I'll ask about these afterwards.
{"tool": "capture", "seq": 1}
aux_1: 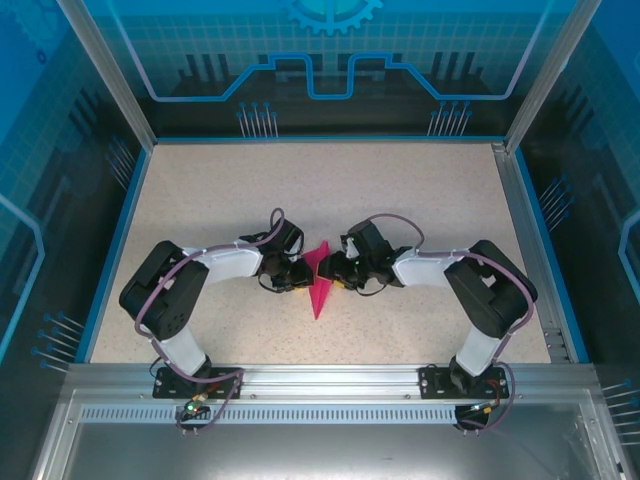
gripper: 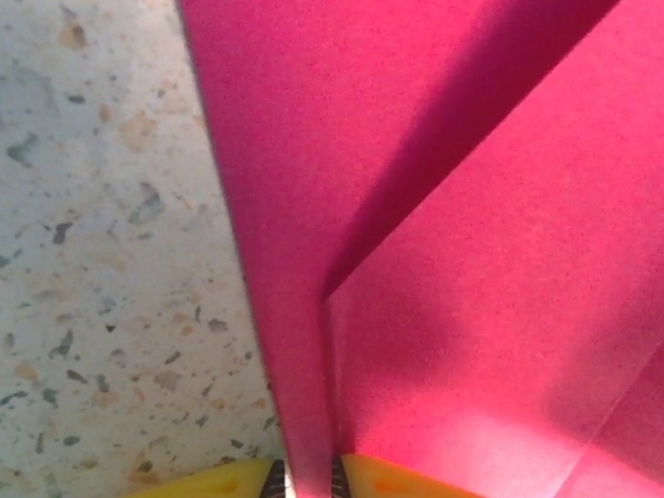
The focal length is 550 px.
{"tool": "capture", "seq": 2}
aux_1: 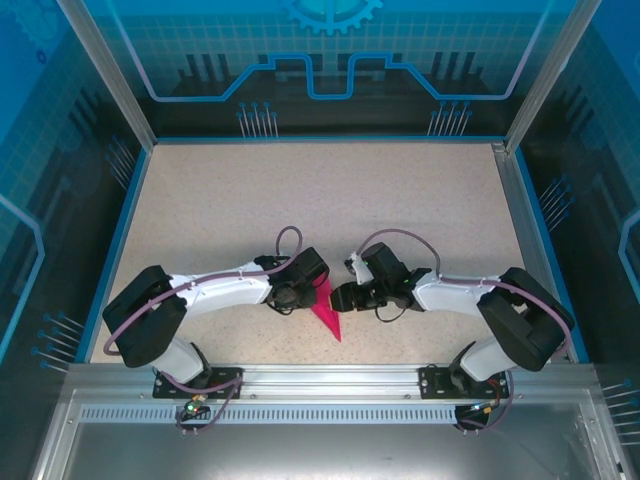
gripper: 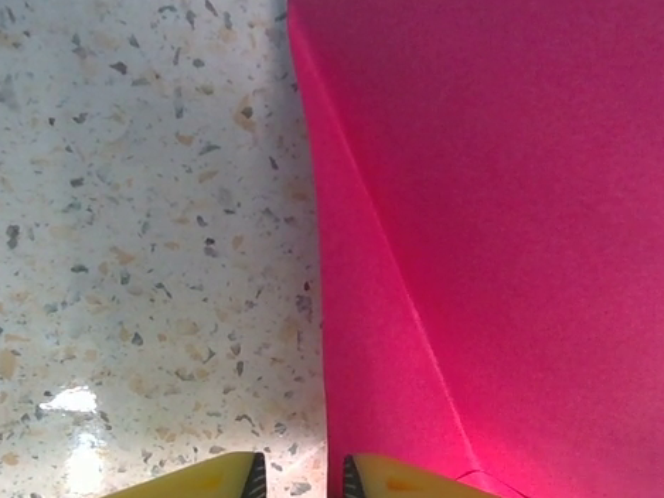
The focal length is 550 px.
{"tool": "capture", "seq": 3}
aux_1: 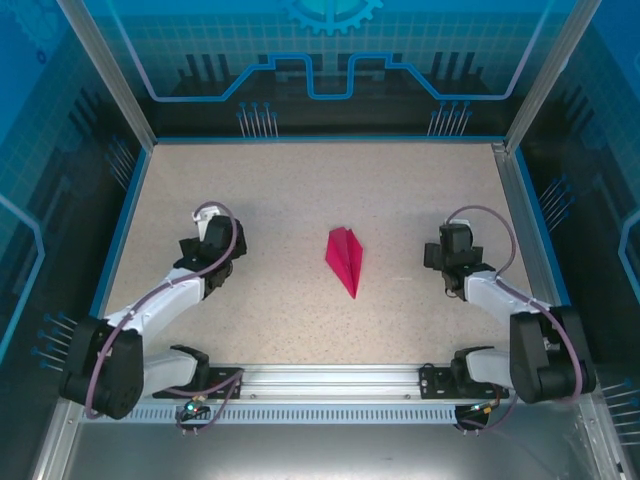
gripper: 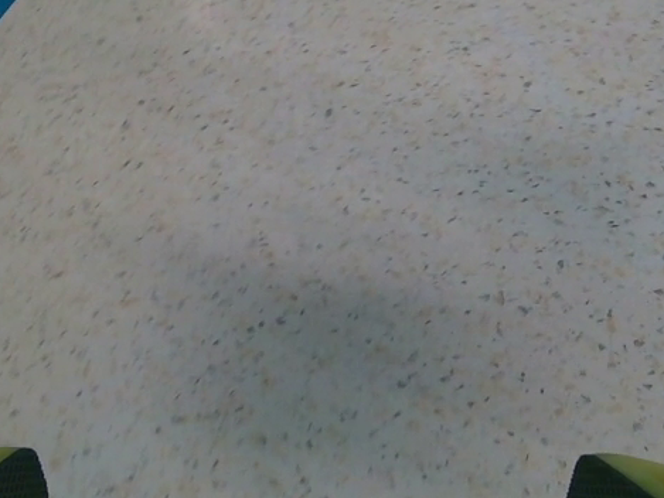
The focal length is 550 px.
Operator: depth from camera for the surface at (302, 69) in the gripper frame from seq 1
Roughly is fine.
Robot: 67 millimeters, roughly.
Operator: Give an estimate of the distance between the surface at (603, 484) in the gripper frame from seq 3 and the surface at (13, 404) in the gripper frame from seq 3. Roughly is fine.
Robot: About 215 millimeters, straight-line.
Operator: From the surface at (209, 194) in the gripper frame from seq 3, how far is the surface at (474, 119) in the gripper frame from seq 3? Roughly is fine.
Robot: About 129 millimeters.
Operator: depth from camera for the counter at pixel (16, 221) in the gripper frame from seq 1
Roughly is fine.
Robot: Roughly 58 millimeters from the viewpoint.
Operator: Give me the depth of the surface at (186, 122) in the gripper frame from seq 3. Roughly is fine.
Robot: Roughly 278 millimeters from the viewpoint.
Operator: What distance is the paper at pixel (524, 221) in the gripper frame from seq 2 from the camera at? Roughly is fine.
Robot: Roughly 111 millimeters.
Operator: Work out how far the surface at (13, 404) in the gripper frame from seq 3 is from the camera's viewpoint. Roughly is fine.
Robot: Around 211 millimeters.
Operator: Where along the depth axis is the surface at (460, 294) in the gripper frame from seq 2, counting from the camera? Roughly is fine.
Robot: Depth: 113 millimeters.
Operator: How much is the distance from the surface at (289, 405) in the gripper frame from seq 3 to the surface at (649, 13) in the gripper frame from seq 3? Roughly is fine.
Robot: Best guess: 262 millimeters.
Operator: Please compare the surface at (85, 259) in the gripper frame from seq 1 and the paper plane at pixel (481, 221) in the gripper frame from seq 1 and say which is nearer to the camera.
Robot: The surface at (85, 259) in the gripper frame from seq 1, it seems.
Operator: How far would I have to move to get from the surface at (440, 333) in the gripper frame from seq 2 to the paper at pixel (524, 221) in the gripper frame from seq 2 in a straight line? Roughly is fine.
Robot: My estimate is 28 millimeters.
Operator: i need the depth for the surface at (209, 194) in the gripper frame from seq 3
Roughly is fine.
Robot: The depth is 255 millimeters.
